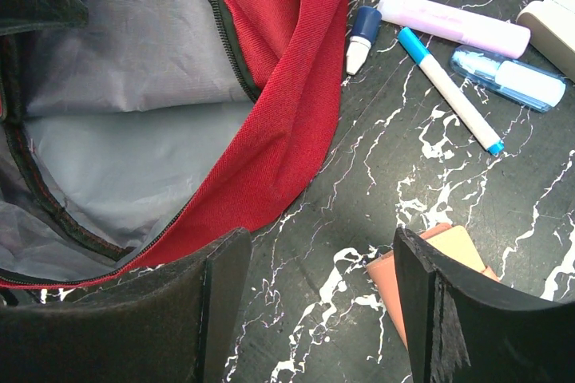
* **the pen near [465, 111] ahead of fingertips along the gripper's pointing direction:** 13.7 cm
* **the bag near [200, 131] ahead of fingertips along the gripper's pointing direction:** 13.6 cm
